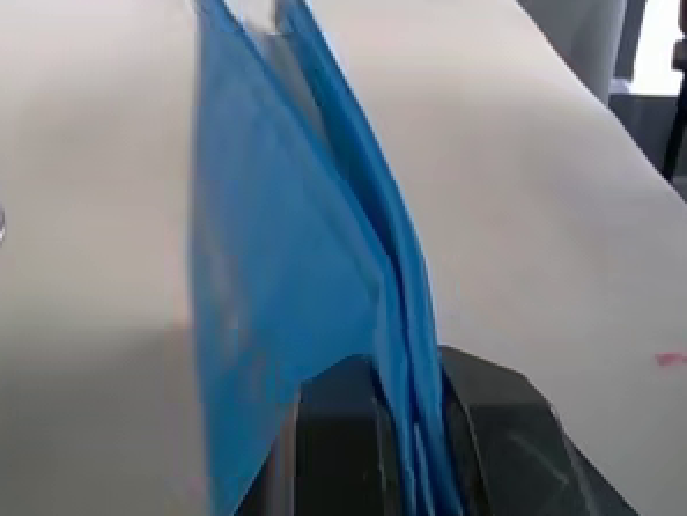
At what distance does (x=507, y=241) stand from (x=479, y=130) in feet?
0.369

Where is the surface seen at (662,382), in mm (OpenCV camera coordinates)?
(83, 33, 238)

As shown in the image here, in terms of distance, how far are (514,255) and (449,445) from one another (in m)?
0.231

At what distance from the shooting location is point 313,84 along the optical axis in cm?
13.4

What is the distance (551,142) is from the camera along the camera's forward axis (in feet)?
1.295

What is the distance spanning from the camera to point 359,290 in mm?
97

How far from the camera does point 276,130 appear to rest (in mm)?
133

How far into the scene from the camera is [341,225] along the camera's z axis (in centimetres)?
10.6

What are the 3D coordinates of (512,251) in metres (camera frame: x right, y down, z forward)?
(0.056, -0.002, 0.304)

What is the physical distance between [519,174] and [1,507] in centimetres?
24.1

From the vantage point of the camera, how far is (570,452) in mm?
72

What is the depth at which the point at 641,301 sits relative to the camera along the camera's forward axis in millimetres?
275

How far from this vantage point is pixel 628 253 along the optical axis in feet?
0.994

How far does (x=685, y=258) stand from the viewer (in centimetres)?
30.0

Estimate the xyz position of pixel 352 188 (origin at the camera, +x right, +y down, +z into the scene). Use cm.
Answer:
(0.1, -0.9, 11.4)
